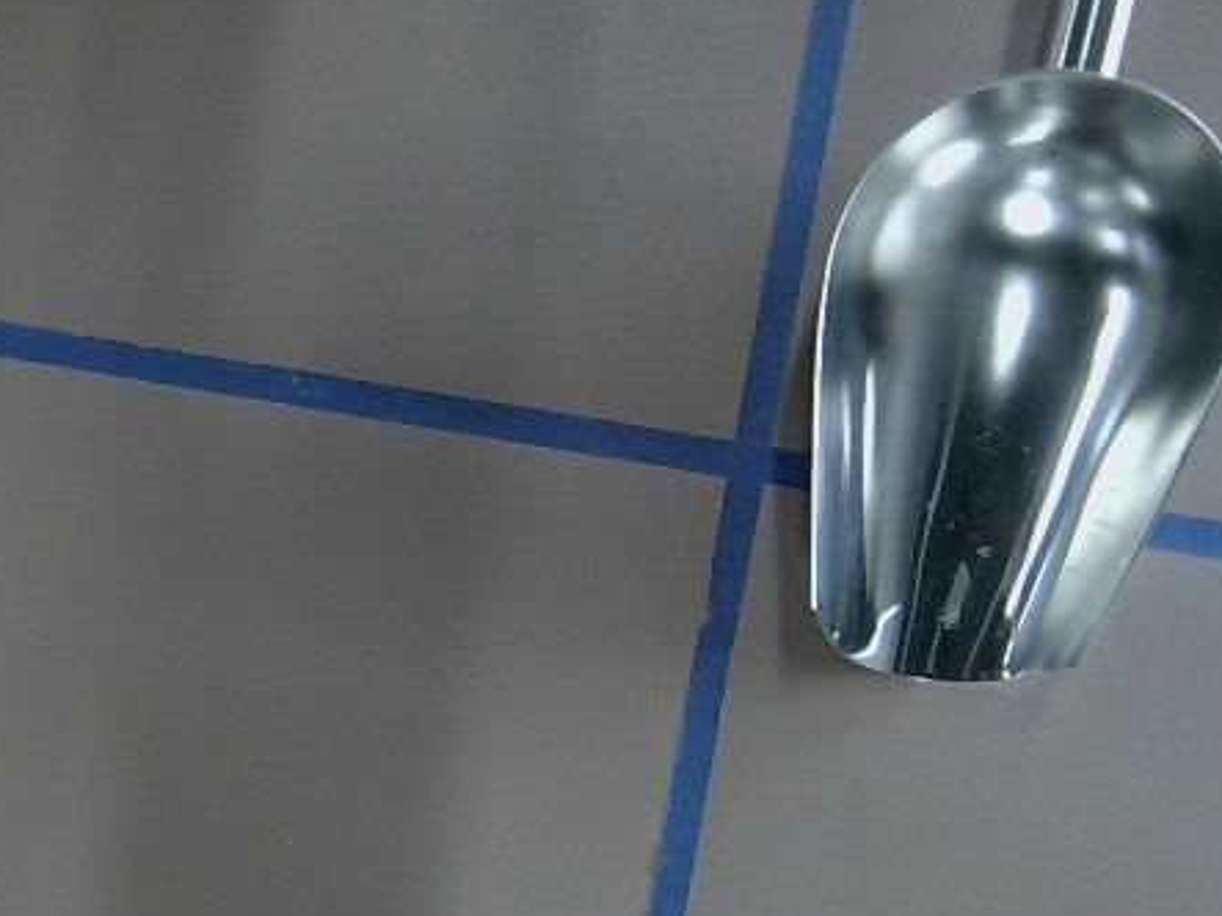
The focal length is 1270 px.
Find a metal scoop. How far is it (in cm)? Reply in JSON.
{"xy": [1035, 282], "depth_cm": 30.3}
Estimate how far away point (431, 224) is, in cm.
34.8
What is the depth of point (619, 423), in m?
0.344
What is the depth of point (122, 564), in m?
0.355
